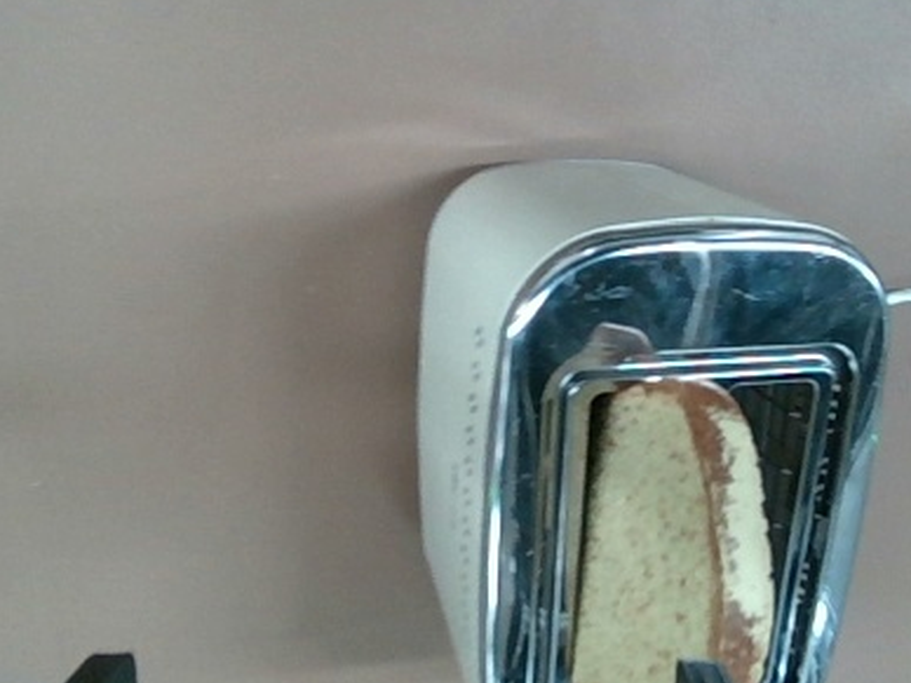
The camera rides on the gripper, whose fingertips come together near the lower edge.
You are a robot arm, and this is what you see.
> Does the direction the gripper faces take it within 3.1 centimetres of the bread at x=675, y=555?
no
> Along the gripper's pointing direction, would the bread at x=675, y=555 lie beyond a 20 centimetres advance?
no
